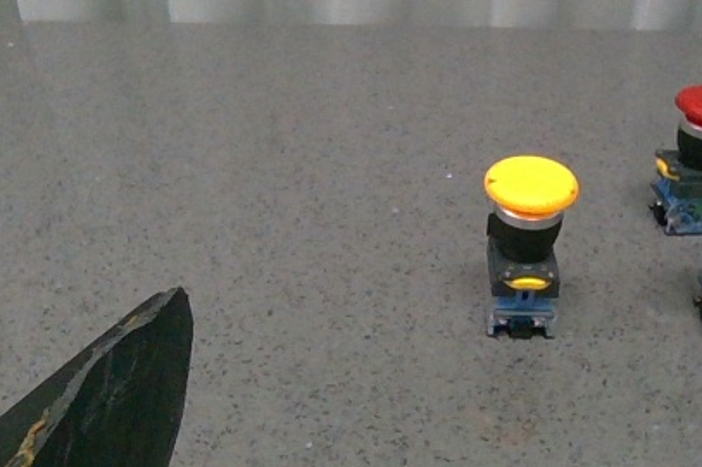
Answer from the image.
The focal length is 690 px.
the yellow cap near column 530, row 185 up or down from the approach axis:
Down
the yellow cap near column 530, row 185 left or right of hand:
Right
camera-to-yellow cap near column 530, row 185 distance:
11.2 inches
